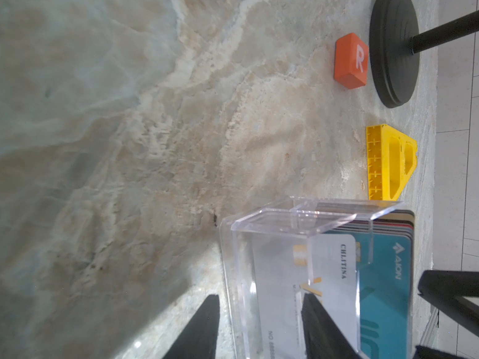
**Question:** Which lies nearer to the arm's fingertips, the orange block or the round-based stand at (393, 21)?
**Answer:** the orange block

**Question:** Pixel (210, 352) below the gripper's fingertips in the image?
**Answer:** yes

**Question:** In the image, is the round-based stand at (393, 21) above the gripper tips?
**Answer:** yes

